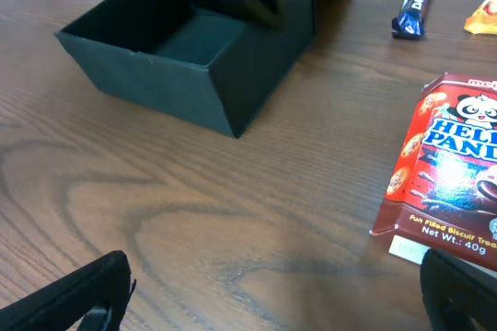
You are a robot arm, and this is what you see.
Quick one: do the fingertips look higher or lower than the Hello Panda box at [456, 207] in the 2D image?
Lower.
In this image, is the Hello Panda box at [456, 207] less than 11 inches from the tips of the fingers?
Yep.
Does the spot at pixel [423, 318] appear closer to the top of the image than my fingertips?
Nope.
